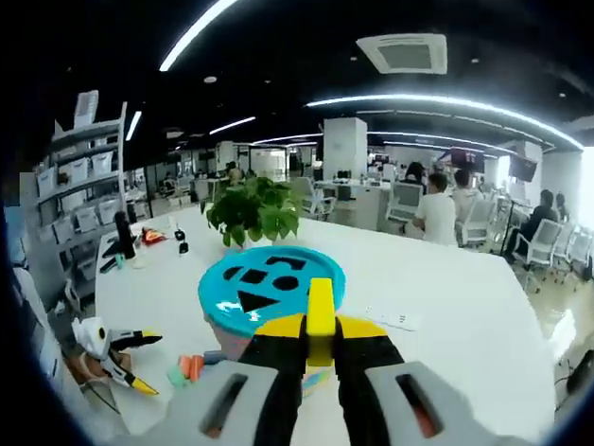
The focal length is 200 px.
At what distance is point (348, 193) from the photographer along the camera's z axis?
11.555ft

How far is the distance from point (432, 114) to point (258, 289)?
540.1 centimetres

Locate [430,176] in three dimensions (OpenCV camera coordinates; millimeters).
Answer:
(1495, -537, 1830)

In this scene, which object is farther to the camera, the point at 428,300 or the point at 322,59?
the point at 322,59

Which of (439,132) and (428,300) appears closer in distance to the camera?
(428,300)

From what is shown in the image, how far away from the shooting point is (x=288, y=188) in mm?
677

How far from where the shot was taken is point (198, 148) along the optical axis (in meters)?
5.389

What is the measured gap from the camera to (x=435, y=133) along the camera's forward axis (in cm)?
406.3

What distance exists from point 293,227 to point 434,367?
21.94 inches

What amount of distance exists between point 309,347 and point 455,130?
615.0 centimetres

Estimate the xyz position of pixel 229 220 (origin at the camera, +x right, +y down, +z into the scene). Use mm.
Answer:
(-223, -10, 628)

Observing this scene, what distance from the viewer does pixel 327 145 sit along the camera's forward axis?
4.956 m

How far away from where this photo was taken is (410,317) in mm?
390

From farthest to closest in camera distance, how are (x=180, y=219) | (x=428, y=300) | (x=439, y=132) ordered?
(x=439, y=132) > (x=180, y=219) > (x=428, y=300)

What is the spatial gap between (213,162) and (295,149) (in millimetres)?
2618

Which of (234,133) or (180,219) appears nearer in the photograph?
(180,219)

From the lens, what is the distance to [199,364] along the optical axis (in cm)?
26.6

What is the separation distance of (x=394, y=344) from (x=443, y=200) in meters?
1.878

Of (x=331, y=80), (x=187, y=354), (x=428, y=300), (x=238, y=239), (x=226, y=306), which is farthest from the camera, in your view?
(x=331, y=80)

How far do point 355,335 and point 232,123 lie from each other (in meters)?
5.849

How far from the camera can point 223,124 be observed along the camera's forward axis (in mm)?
4915

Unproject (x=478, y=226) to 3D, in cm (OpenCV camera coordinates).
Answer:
(218.6, 3.2, 166.7)

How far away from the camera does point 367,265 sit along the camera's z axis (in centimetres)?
65.6
